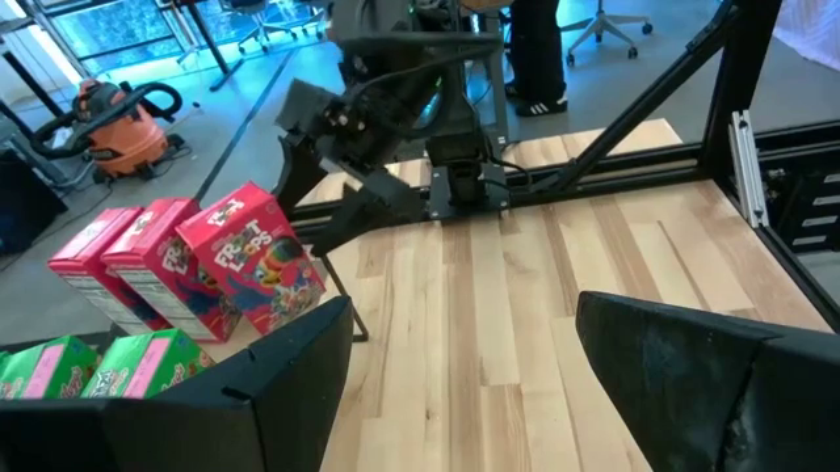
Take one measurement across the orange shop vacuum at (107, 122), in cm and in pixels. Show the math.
Real size ≈ 70.0 cm
Edges: (106, 180), (109, 83)
Size in the image = √((109 − 106)² + (180 − 83)²) = 97 px
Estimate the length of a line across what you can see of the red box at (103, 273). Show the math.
Real size ≈ 9.0 cm
Edges: (92, 223), (115, 323)
Size in the image = √((115 − 92)² + (323 − 223)²) = 103 px
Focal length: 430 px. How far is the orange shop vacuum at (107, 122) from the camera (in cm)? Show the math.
Depth = focal length × real size / size in the image = 430 × 70.0 / 97 = 310.3 cm
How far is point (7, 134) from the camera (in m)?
2.824
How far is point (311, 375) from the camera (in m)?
0.079
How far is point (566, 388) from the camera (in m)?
0.453
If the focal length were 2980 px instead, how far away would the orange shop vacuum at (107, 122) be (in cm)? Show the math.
Depth = focal length × real size / size in the image = 2980 × 70.0 / 97 = 2150.5 cm
